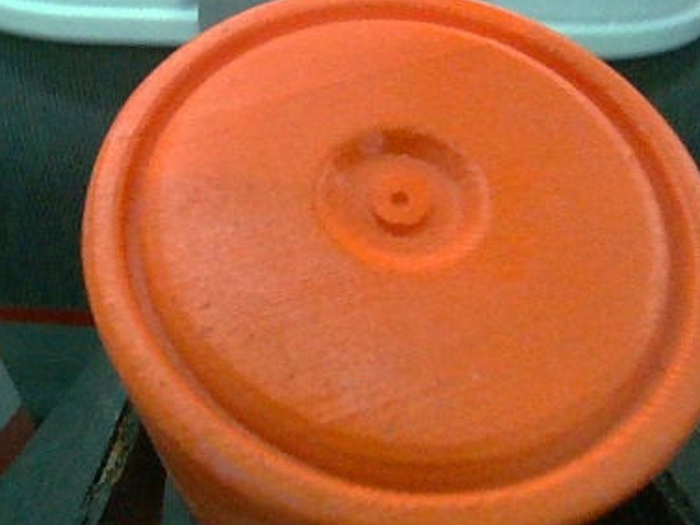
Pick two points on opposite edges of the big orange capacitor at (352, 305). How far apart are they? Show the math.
True size ≈ 5.0 cm
Edge pixels: (140, 415), (676, 139)
Size in pixels = √((676 − 140)² + (415 − 139)²) = 603 px
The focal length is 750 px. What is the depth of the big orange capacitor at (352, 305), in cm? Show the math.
Distance from the camera = focal length × true size / size in pixels = 750 × 5.0 / 603 = 6.2 cm
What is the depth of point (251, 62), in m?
0.066
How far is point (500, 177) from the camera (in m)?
0.063
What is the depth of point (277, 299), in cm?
5.8
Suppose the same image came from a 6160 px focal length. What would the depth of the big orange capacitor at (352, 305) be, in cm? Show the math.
Distance from the camera = focal length × true size / size in pixels = 6160 × 5.0 / 603 = 51.1 cm
